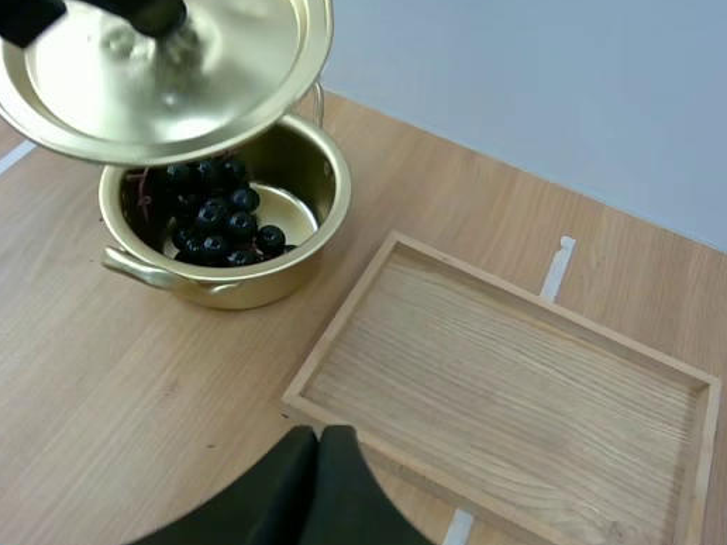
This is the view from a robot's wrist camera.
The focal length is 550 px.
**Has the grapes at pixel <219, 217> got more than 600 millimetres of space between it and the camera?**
No

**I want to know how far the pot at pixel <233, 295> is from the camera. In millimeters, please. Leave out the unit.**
367

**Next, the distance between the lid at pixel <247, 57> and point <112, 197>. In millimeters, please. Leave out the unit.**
148

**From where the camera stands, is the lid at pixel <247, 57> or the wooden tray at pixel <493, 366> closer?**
lid

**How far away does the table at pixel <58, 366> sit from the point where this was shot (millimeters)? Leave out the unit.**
364

